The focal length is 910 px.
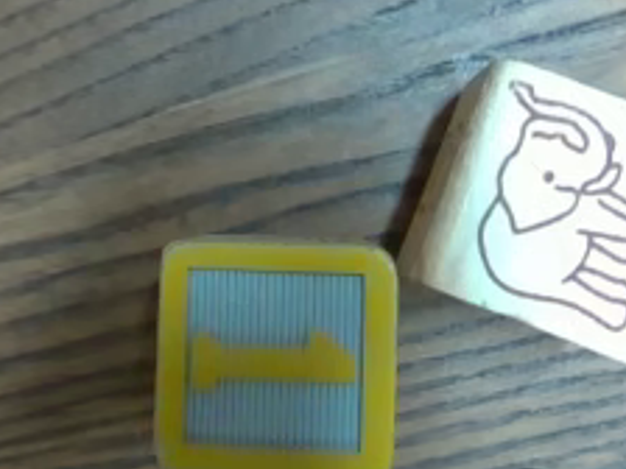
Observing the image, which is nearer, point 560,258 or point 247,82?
point 560,258

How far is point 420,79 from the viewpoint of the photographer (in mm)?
144

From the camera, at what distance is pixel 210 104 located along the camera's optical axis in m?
0.144

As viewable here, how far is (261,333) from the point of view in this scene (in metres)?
0.116

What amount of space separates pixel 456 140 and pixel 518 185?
1.2 centimetres

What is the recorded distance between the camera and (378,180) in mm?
144

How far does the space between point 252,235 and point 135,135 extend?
0.082 ft

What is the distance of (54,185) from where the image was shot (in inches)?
5.70

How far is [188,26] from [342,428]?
6.9 cm

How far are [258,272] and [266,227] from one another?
2.9 centimetres

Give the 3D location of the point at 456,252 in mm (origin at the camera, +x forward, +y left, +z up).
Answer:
(114, -17, -2)

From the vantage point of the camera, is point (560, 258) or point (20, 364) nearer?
point (560, 258)

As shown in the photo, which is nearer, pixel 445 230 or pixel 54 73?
pixel 445 230

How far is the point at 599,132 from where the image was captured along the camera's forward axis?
0.114 meters

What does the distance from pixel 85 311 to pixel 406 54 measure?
0.066 m

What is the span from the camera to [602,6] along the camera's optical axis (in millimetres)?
144

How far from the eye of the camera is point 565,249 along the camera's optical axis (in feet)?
0.375

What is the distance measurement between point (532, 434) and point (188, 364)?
2.33 inches

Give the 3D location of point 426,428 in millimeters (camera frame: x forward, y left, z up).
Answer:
(145, -17, -30)

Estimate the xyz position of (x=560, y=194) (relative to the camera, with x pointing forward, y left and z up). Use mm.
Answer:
(114, -30, 5)

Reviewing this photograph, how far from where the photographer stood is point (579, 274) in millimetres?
114
